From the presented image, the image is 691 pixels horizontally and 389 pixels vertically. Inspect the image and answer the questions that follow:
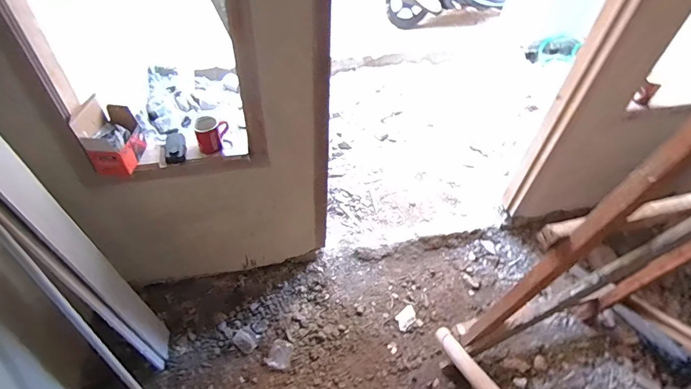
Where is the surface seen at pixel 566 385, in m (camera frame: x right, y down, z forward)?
(0.746, 0.646, 1.339)

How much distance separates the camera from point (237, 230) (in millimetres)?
1363

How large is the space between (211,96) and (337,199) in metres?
1.050

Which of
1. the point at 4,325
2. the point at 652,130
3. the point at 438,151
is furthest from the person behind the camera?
the point at 438,151

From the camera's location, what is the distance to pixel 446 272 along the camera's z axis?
5.321 ft

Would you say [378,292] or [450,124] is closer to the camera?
[378,292]

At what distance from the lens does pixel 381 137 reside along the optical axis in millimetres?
2215

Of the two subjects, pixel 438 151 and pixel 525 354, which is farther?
pixel 438 151

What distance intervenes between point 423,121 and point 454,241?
92.0 cm

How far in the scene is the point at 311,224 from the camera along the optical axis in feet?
4.671

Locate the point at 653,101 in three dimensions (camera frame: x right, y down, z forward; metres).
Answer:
(1.025, -0.310, 1.320)

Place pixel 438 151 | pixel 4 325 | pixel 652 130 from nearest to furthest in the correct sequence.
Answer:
pixel 4 325 → pixel 652 130 → pixel 438 151

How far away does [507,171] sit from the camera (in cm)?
200.2

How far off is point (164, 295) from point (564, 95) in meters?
1.500

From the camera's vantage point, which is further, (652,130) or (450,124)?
(450,124)

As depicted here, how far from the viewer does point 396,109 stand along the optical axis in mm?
2391

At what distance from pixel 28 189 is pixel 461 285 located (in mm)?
1399

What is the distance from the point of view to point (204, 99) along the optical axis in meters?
2.279

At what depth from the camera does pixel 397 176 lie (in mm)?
2011

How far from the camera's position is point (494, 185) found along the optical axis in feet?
6.362

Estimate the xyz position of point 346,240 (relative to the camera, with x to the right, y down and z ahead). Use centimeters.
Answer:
(0.3, 19.2, 164.0)

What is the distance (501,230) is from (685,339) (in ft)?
2.279

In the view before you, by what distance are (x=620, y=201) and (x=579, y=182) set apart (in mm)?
952
